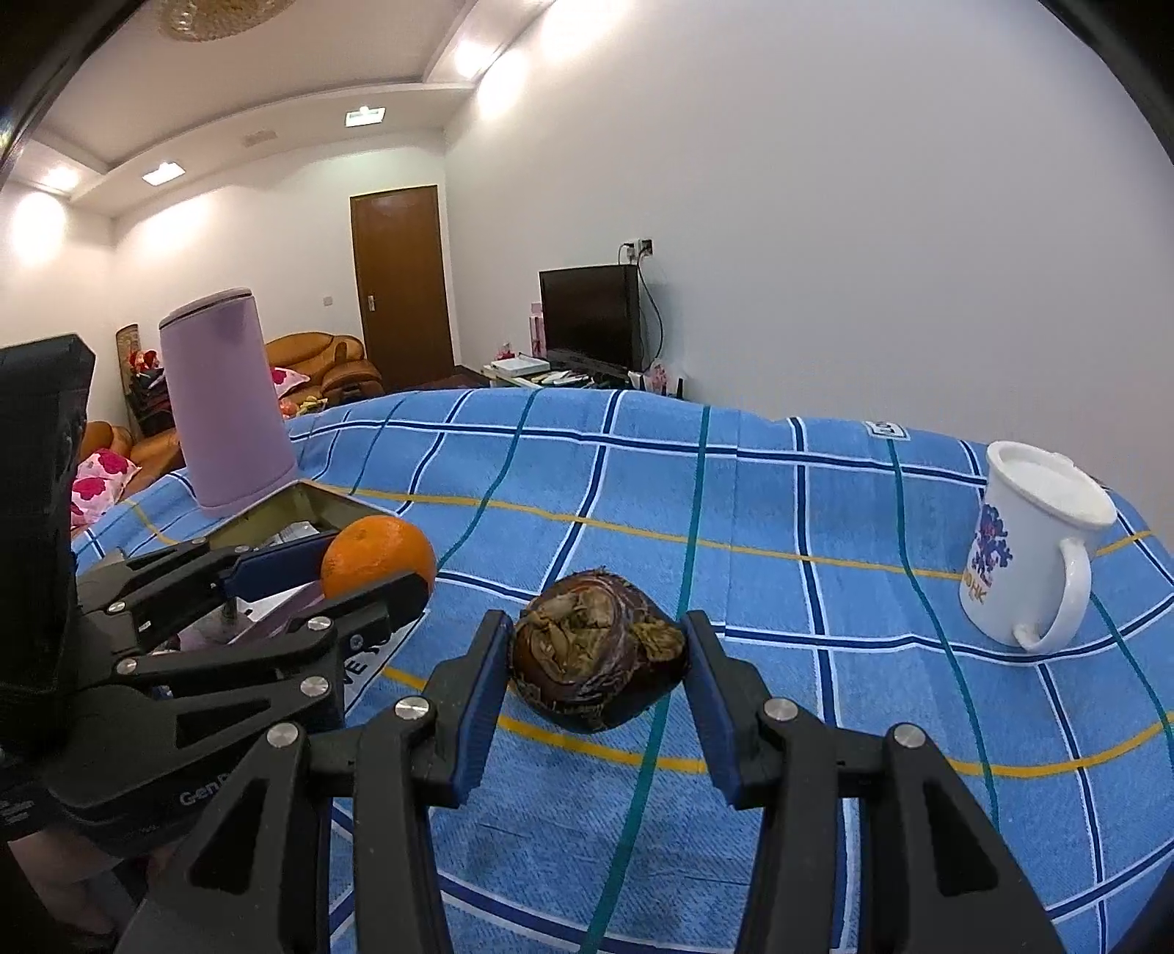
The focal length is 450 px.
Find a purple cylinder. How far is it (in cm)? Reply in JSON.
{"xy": [238, 452], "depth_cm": 35.7}
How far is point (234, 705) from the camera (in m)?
0.068
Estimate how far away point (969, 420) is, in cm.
81.7
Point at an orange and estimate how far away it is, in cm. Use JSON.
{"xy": [381, 544], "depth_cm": 14.8}
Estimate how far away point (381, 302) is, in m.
3.616
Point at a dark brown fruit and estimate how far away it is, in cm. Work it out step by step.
Position in the image: (596, 650)
Opposite edges: (535, 711), (648, 598)
Size in the image = √((648 - 535)² + (711 - 598)²) = 160 px
Physical size ≈ 3.9 cm
Distance from the camera = focal length × physical size / size in the image = 450 × 3.9 / 160 = 11.0 cm
